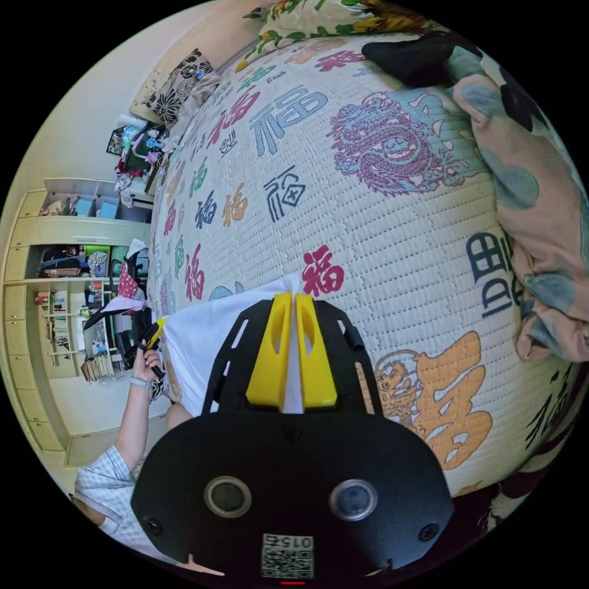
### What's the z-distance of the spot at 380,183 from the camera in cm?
Around 10.8 cm.

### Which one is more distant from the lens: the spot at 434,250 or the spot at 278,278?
The spot at 278,278 is further away.

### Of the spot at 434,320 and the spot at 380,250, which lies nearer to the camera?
The spot at 434,320, I think.

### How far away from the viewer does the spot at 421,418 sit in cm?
About 9.4 cm.

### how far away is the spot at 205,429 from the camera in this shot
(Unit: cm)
4.2 cm.

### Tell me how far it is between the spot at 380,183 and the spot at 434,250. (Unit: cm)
approx 6.7 cm

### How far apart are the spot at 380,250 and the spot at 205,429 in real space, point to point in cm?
Best guess: 14.1 cm.

